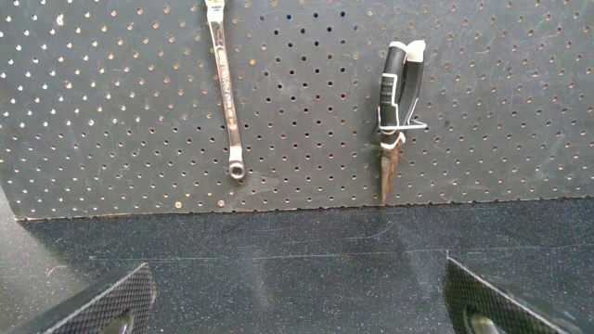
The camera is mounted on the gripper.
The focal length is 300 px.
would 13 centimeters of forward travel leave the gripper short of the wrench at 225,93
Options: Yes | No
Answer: Yes
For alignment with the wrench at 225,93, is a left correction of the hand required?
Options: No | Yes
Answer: Yes
